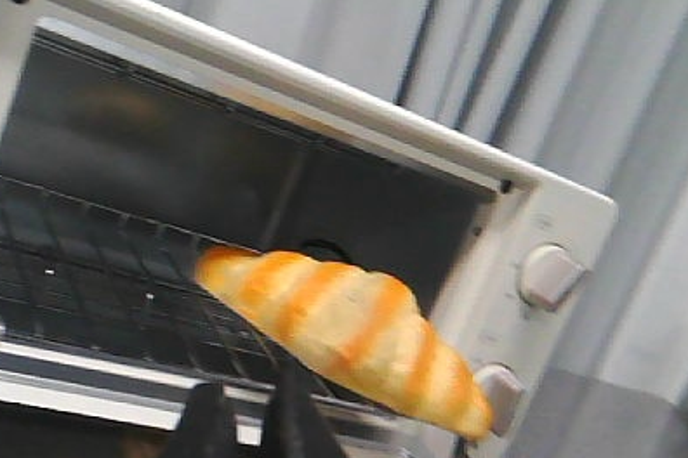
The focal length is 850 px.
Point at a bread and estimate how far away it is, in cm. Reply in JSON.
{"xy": [350, 321], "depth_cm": 38.8}
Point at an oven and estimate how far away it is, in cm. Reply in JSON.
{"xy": [119, 165], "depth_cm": 54.7}
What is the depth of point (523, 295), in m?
0.460
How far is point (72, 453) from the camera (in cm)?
39.9
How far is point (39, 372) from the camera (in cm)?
36.9
